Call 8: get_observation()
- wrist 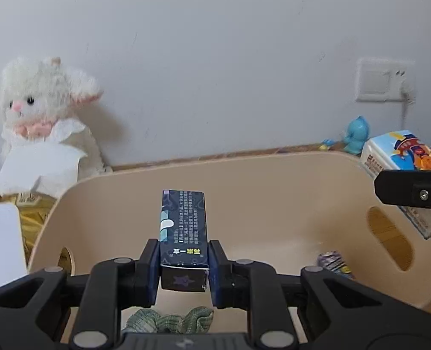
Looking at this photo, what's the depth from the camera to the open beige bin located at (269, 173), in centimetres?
32.1 centimetres.
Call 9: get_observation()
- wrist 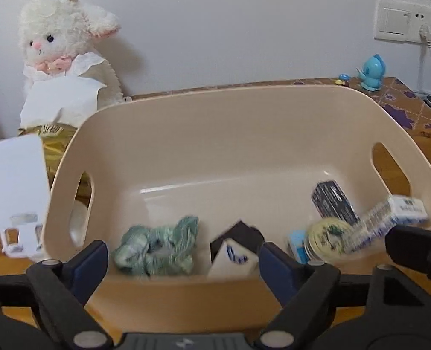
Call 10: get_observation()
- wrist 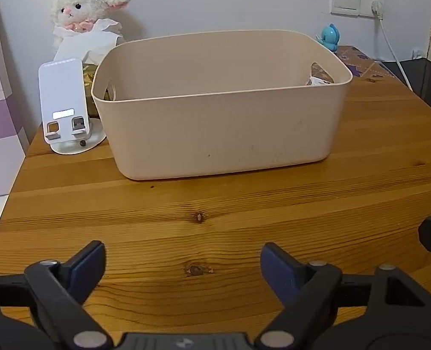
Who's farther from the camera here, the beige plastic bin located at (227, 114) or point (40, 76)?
Point (40, 76).
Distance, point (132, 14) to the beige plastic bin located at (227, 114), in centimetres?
47.3 centimetres.
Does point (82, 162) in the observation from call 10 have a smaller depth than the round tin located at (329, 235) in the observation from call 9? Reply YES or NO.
NO.
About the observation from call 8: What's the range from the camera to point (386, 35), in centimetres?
54.9 centimetres.
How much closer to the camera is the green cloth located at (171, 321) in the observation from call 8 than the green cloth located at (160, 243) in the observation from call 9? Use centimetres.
5.6 centimetres.
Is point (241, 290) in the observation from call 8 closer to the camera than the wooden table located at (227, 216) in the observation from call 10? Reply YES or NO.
YES.
